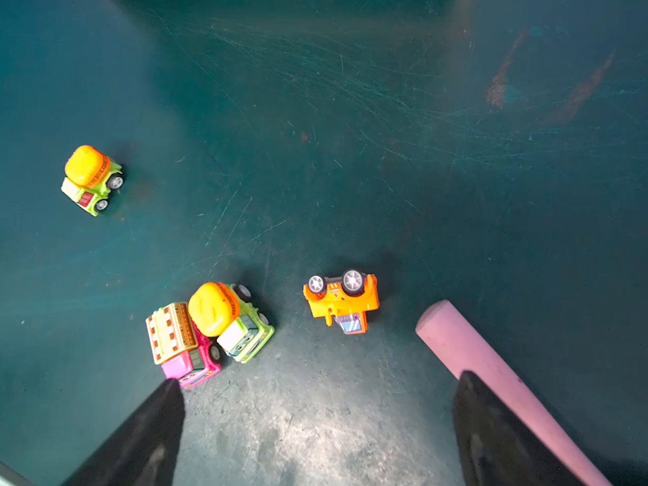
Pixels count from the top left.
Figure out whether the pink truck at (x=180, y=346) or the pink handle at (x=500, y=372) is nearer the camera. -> the pink handle
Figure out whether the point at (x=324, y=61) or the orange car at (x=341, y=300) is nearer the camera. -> the orange car at (x=341, y=300)
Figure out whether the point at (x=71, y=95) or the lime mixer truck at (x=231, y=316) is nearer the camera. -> the lime mixer truck at (x=231, y=316)
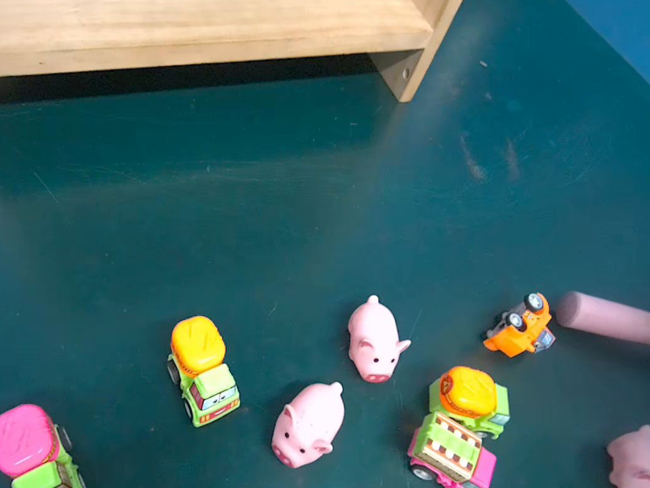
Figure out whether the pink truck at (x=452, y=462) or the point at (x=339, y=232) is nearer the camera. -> the pink truck at (x=452, y=462)
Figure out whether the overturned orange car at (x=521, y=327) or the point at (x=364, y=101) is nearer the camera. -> the overturned orange car at (x=521, y=327)
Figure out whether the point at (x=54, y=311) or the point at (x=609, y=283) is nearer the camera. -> the point at (x=54, y=311)
